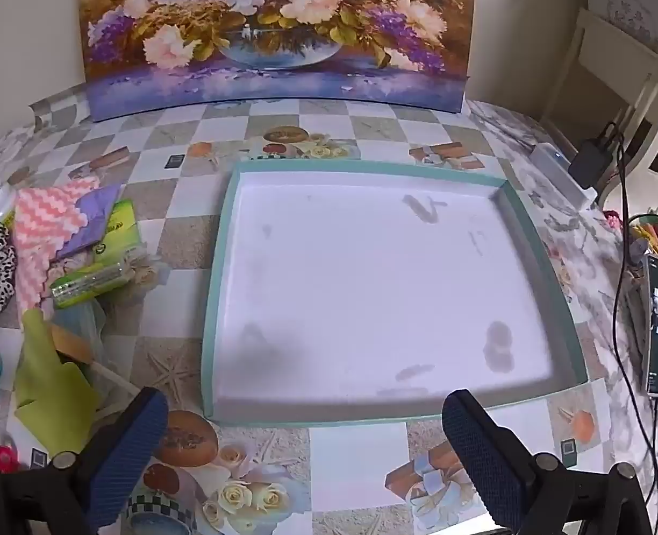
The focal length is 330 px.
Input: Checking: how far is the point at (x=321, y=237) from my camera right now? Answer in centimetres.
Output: Somewhere near 28.4 cm.
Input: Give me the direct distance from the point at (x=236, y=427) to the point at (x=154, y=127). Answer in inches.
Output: 15.7 in
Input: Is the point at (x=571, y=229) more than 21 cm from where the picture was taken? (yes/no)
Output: Yes
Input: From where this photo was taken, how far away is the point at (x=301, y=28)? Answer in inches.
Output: Its depth is about 14.5 in.
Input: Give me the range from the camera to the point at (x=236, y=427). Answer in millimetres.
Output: I'd estimate 192 mm.
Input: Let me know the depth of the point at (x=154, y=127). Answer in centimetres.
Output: Depth: 38.2 cm.
